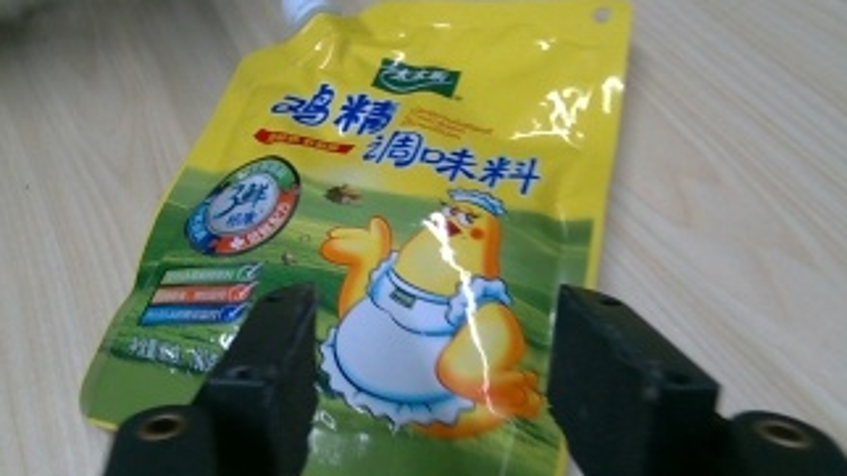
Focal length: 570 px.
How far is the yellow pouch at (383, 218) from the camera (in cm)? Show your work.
Physical size ≈ 15.0 cm
Endpoints: (189, 159), (594, 283)
Size in the image = √((594 − 189)² + (283 − 159)²) = 424 px
Depth = focal length × physical size ÷ size in the image = 570 × 15.0 ÷ 424 = 20.2 cm
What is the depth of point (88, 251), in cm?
21.4
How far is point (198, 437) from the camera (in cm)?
6.5
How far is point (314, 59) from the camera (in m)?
0.23
